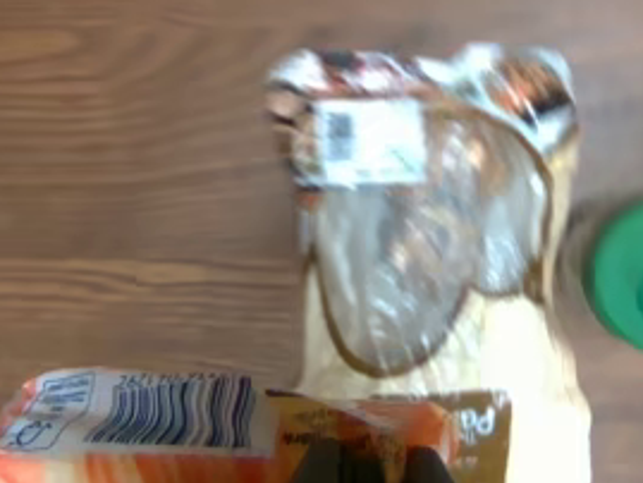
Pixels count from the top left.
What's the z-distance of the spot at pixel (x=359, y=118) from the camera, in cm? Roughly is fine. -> 38 cm
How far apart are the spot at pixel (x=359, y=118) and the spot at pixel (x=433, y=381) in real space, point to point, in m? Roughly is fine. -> 0.14 m
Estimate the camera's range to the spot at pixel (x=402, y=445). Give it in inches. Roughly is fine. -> 4 in
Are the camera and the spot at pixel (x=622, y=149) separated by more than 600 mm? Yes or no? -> No
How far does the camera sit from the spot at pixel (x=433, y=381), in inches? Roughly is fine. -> 16 in
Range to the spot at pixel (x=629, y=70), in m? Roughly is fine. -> 0.39 m
